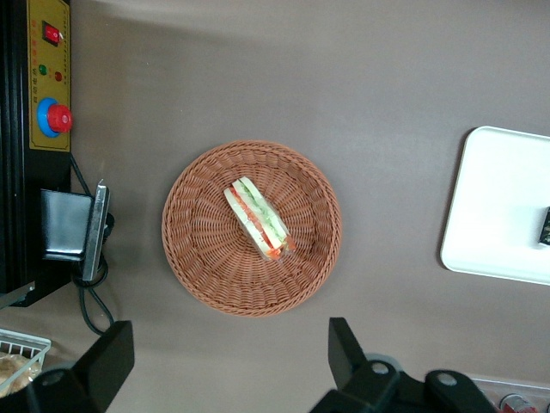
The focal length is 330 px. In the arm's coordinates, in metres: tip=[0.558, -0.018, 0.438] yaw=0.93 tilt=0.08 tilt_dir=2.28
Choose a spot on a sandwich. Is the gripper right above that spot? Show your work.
Sandwich: pixel (257, 217)
Going straight down, the gripper lands at: (264, 226)
Offset right in the image ≈ -0.010 m
Offset up in the image ≈ 0.012 m
Image right, in the arm's axes = (cos(yaw), sin(yaw)) = (cos(0.93), sin(0.93)) = (0.598, 0.802)
Image up, in the arm's axes = (-sin(yaw), cos(yaw)) = (-0.802, 0.598)
Move = offset right × image right + offset up × image up = -0.010 × (0.598, 0.802) + 0.012 × (-0.802, 0.598) = (-0.016, -0.001) m
Goal = tip + move = (0.558, -0.018) + (-0.016, -0.001) = (0.542, -0.019) m
Distance to move = √((-0.016)² + (-0.001)²) = 0.016 m
Lined up (within 0.02 m)? 0.016 < 0.02, so yes
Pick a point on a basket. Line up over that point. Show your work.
Basket: pixel (193, 276)
Going straight down, the gripper lands at: (264, 226)
Offset right in the image ≈ -0.122 m
Offset up in the image ≈ -0.094 m
Image right, in the arm's axes = (cos(yaw), sin(yaw)) = (cos(0.93), sin(0.93)) = (0.598, 0.802)
Image up, in the arm's axes = (-sin(yaw), cos(yaw)) = (-0.802, 0.598)
Move = offset right × image right + offset up × image up = -0.122 × (0.598, 0.802) + (-0.094) × (-0.802, 0.598) = (0.002, -0.154) m
Goal = tip + move = (0.558, -0.018) + (0.002, -0.154) = (0.560, -0.172) m
Distance to move = √(0.002² + (-0.154)²) = 0.154 m
Lined up to begin with (within 0.02 m)? 0.154 ≥ 0.02, so no
